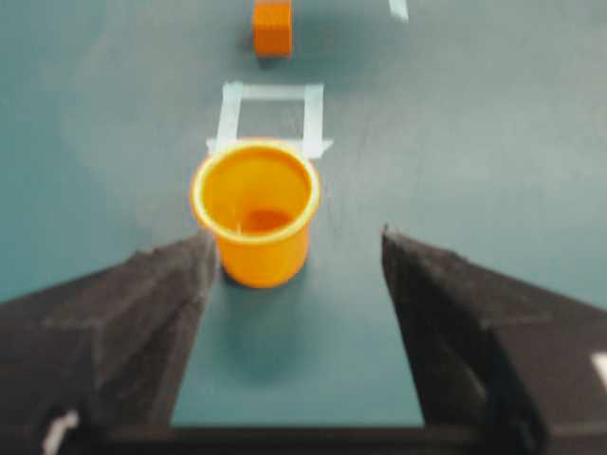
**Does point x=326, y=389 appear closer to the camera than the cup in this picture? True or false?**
true

